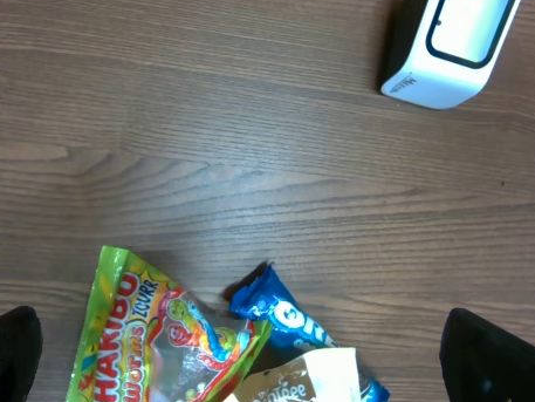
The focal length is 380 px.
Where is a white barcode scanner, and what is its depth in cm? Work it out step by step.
Location: (457, 15)
Endpoints: (396, 26), (499, 51)
Size in pixels = √((499 − 396)² + (51 − 26)²) = 106 px
Physical size ≈ 9.9 cm
Depth = focal length × physical size ÷ size in pixels = 380 × 9.9 ÷ 106 = 35.5 cm
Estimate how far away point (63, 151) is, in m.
0.353
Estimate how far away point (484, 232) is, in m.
0.433
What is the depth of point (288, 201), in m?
0.391
